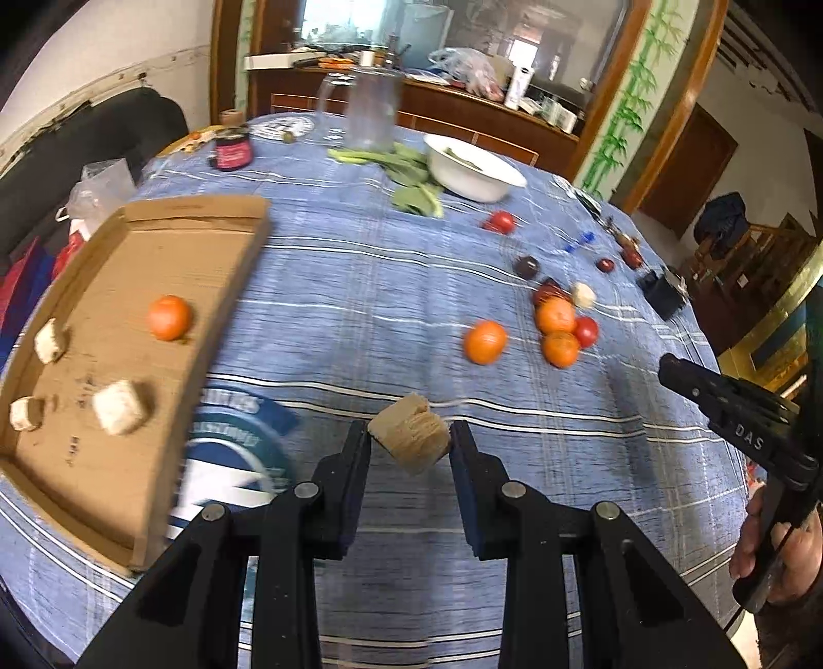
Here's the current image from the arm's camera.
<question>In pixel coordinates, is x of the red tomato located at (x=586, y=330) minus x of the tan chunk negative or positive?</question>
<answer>positive</answer>
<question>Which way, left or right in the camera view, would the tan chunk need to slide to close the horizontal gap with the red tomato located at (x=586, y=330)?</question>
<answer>right</answer>
